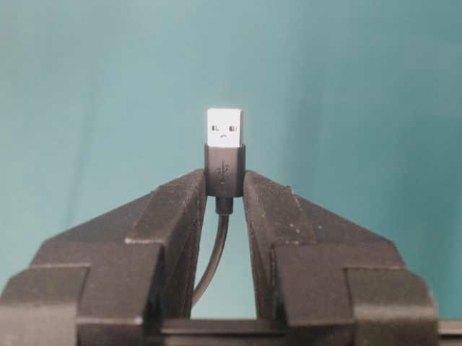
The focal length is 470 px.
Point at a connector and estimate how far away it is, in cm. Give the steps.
Pixel: (225, 149)
Opposite edges: (205, 161), (245, 161)
Apparent size = 245 - 205 = 40 px
Actual size ≈ 1.3 cm
Depth = focal length × actual size / apparent size = 470 × 1.3 / 40 = 15.3 cm
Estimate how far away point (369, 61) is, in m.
0.318
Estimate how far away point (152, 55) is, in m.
0.273
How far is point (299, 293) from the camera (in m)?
0.068
